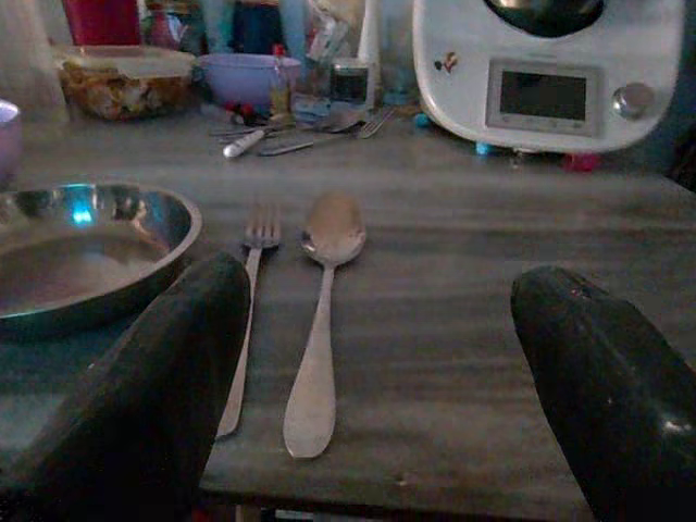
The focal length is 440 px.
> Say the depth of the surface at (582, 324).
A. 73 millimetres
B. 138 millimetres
A
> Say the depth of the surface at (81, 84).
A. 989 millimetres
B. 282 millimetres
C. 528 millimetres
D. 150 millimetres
C
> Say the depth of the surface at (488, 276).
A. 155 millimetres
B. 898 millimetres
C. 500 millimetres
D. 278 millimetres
D
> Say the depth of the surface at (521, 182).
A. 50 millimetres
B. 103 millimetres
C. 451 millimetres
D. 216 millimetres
C
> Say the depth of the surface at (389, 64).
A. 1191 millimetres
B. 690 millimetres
B
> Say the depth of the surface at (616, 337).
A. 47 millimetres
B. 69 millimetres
B
